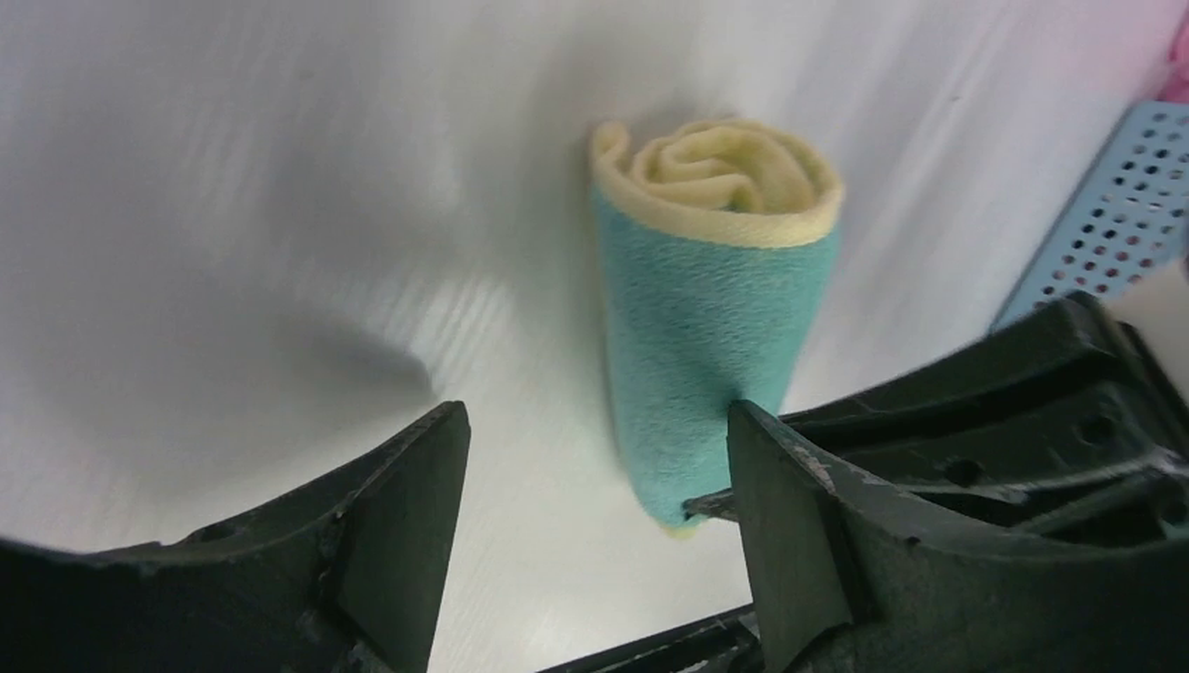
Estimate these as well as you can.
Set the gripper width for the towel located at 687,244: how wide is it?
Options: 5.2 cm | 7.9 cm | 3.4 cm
5.2 cm
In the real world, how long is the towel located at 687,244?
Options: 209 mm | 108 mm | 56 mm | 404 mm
108 mm
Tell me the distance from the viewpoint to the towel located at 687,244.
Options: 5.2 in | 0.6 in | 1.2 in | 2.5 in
5.2 in
